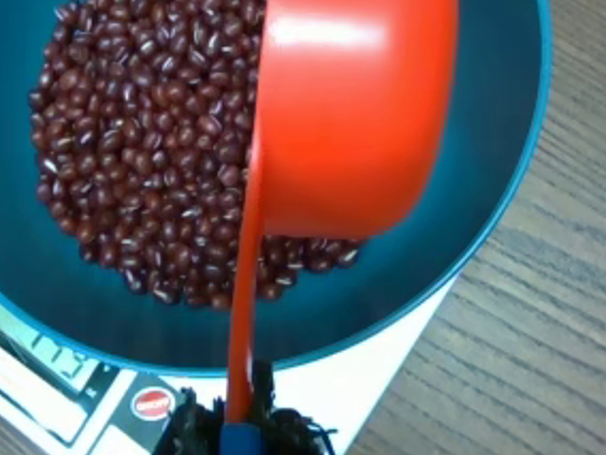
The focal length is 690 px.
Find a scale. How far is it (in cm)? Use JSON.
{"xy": [90, 406], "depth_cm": 24.4}
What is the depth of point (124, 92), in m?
0.219
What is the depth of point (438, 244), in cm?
18.6
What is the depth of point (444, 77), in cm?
10.6
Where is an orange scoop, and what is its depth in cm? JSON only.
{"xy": [361, 18], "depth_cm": 9.9}
